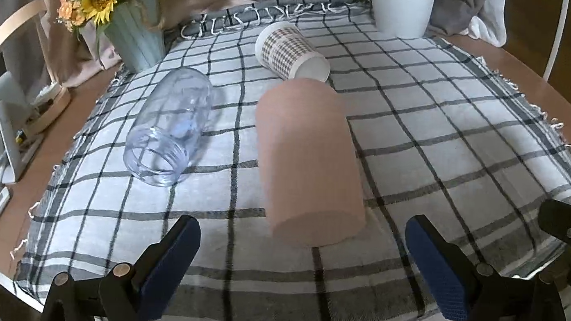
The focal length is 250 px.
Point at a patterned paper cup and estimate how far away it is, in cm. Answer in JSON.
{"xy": [291, 52], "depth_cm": 28.3}
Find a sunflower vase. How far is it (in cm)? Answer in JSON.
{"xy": [135, 31], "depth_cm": 38.3}
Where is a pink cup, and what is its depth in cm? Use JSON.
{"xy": [308, 160], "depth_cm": 14.5}
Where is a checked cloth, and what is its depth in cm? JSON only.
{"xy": [428, 130], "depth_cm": 24.0}
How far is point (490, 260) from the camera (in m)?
0.13
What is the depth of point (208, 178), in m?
0.22
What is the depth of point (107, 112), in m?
0.34
